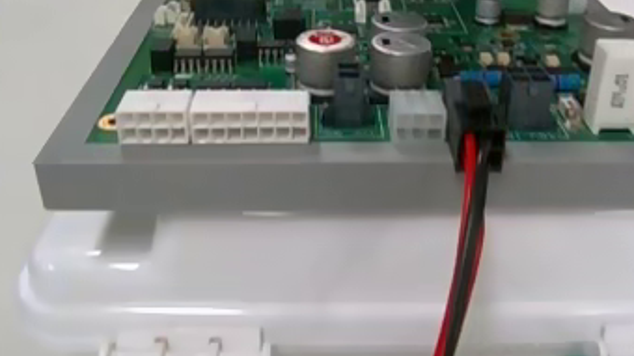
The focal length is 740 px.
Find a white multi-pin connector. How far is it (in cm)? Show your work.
Position in the image: (409, 116)
Edge pixels: (388, 115), (446, 115)
Apparent span = 446 - 388 = 58 px
Actual span ≈ 1.5 cm
Depth = focal length * actual span / apparent span = 740 * 1.5 / 58 = 19.1 cm
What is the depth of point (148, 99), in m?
0.198
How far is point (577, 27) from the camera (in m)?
0.284
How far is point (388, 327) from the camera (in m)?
0.214
